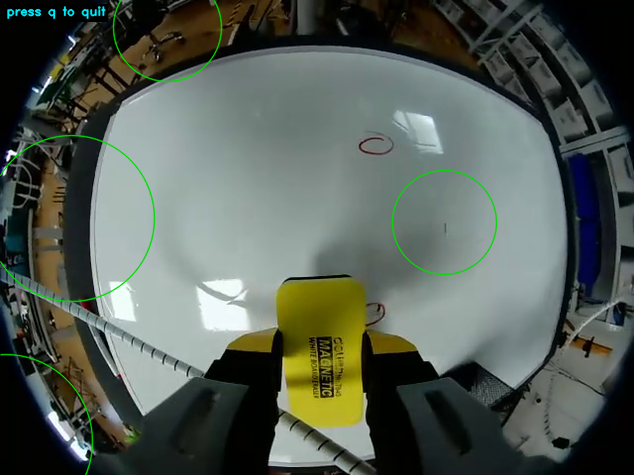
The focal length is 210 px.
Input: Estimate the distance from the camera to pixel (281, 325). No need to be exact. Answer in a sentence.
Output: As far as I can tell, pixel (281, 325) is 10 centimeters from the camera.
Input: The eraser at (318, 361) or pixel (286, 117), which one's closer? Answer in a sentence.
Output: Between the eraser at (318, 361) and pixel (286, 117), the nearer to the camera turns out to be the eraser at (318, 361).
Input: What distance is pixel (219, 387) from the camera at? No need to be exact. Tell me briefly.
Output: Pixel (219, 387) lies at roughly 5 centimeters from the camera.
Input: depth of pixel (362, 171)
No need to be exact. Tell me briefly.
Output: In camera coordinates, pixel (362, 171) has a depth of 18 centimeters.
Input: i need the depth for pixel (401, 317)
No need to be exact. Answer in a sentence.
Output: In this image, the depth of pixel (401, 317) is roughly 18 centimeters.
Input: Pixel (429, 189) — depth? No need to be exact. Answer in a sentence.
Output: In this image, the depth of pixel (429, 189) is roughly 18 centimeters.
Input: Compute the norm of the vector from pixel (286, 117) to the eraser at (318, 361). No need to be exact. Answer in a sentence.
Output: In the real scene, pixel (286, 117) and the eraser at (318, 361) are separated by 20 centimeters, point to point.
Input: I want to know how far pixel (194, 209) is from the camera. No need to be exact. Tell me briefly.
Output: Measured from the camera, pixel (194, 209) is 17 centimeters away.
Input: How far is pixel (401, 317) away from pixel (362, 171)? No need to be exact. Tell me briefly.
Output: Pixel (401, 317) and pixel (362, 171) sit about 14 centimeters from each other.
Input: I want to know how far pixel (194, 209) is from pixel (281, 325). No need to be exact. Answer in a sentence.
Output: Taking depth into account, pixel (194, 209) and pixel (281, 325) are 14 centimeters apart.
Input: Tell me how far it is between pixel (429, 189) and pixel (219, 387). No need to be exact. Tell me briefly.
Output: Pixel (429, 189) and pixel (219, 387) sit about 22 centimeters from each other.
